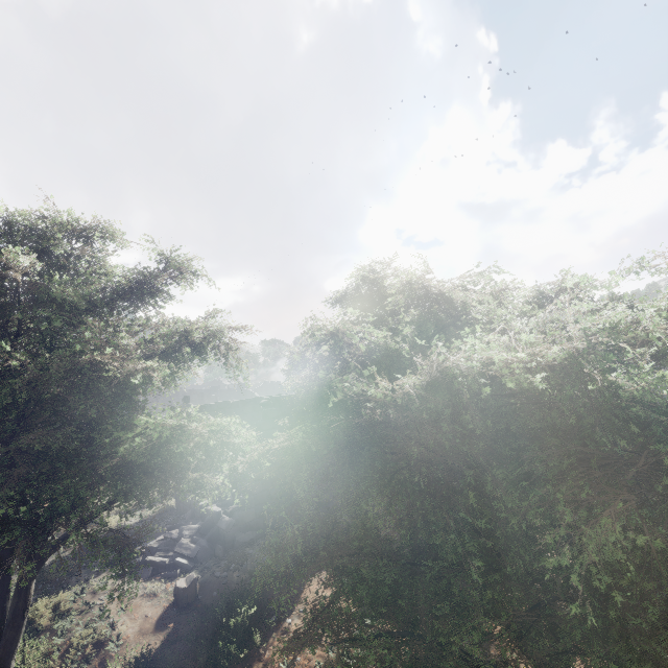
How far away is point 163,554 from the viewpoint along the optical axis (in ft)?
34.6

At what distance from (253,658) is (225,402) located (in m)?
11.5

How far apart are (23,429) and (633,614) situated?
25.3ft

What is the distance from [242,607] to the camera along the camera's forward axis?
772cm

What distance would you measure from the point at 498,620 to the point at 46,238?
868 cm

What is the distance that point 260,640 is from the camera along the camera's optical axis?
24.4 ft

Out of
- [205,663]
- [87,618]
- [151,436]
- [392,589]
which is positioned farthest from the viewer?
[87,618]

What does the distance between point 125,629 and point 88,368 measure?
705cm

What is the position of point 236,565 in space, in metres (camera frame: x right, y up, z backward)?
(-2.89, -6.84, -9.88)

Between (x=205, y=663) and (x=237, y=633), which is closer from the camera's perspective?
(x=205, y=663)

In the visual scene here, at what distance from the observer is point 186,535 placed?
11.4m

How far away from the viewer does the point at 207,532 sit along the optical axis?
1152 centimetres

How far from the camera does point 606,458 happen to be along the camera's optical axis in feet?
7.91

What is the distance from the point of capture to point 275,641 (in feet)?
24.1

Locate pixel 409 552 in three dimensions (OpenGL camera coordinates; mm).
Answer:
(1228, -3550, -5422)

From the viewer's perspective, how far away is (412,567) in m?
4.68

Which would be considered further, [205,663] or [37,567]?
[205,663]

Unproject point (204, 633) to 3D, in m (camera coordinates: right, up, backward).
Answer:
(-2.90, -6.67, -7.45)

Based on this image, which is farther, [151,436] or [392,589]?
[151,436]

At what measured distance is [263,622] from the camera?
7750mm

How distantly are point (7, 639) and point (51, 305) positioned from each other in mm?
6027

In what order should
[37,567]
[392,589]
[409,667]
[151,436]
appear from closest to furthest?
[409,667] < [392,589] < [151,436] < [37,567]

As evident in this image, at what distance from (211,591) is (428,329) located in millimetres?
9726
